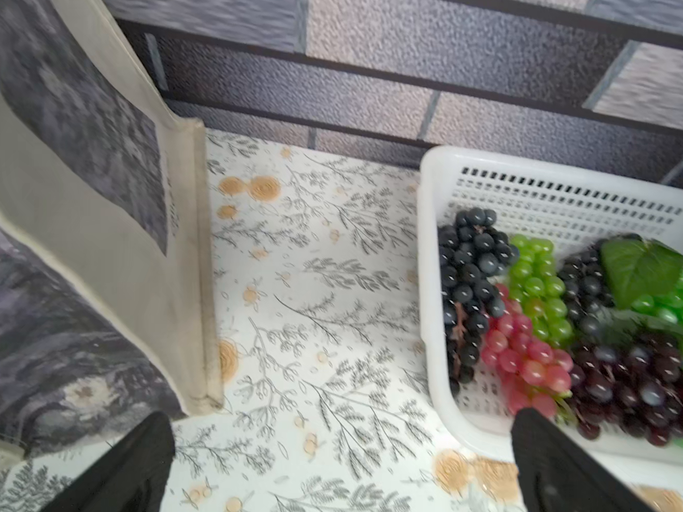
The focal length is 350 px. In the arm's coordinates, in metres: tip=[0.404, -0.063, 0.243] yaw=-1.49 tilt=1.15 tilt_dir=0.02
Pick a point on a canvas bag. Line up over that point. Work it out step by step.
Canvas bag: at (27, 324)
Where the gripper would land: (296, 489)
Offset right in the picture ≈ -0.171 m
Offset up in the picture ≈ 0.067 m
Picture right, in the arm's axes = (cos(yaw), sin(yaw)) = (cos(-1.49), sin(-1.49)) = (0.081, -0.997)
Picture up, in the arm's axes = (-sin(yaw), cos(yaw)) = (0.997, 0.081)
Move = offset right × picture right + offset up × picture up = -0.171 × (0.081, -0.997) + 0.067 × (0.997, 0.081) = (0.053, 0.176) m
New position = tip + move = (0.404, -0.063) + (0.053, 0.176) = (0.457, 0.113) m
Distance to move = √(0.053² + 0.176²) = 0.184 m
Already lined up (within 0.02 m)? 0.184 ≥ 0.02, so no
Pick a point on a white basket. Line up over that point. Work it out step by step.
White basket: at (569, 205)
Where the gripper would land: (296, 489)
Offset right in the picture ≈ 0.281 m
Offset up in the picture ≈ 0.239 m
Picture right, in the arm's axes = (cos(yaw), sin(yaw)) = (cos(-1.49), sin(-1.49)) = (0.081, -0.997)
Picture up, in the arm's axes = (-sin(yaw), cos(yaw)) = (0.997, 0.081)
Move = offset right × picture right + offset up × picture up = 0.281 × (0.081, -0.997) + 0.239 × (0.997, 0.081) = (0.261, -0.261) m
New position = tip + move = (0.404, -0.063) + (0.261, -0.261) = (0.665, -0.324) m
Distance to move = √(0.261² + (-0.261)²) = 0.369 m
Already lined up (within 0.02 m)? 0.369 ≥ 0.02, so no
